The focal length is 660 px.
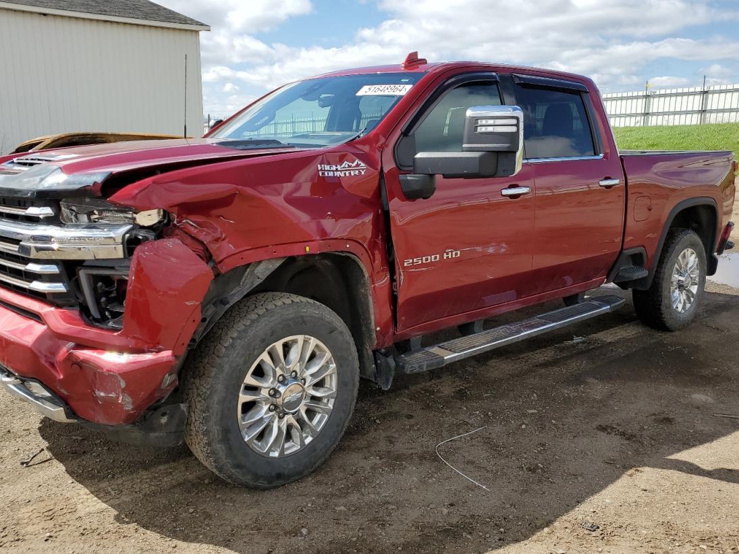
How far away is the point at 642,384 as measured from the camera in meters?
4.77

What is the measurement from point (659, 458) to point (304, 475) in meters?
1.94

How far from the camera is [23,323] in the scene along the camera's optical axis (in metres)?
2.84

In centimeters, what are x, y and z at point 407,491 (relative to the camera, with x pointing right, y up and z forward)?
(18, -104, 323)

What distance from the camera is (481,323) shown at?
437cm

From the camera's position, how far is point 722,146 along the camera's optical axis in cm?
2414

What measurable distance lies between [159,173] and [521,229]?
2343 millimetres

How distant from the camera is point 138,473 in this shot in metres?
3.33

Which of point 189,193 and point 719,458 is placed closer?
point 189,193

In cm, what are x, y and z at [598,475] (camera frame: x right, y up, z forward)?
(118, -102, 346)

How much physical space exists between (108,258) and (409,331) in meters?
1.78

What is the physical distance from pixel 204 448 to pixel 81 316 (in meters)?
0.79

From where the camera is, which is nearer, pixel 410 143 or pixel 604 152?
pixel 410 143

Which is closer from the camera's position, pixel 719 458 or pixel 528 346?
pixel 719 458

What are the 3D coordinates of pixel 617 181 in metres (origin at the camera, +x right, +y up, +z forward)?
(1.83, 0.71, 4.91)

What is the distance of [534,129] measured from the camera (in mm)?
4406

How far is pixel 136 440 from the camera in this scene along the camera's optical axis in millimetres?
2829

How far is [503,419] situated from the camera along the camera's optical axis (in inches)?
161

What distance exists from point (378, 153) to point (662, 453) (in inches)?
89.8

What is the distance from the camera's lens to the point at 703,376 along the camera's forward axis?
4962 millimetres

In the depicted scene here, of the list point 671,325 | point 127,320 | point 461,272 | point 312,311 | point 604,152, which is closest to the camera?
point 127,320

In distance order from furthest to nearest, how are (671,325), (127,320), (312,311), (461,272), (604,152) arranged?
(671,325)
(604,152)
(461,272)
(312,311)
(127,320)

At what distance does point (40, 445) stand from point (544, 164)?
349cm
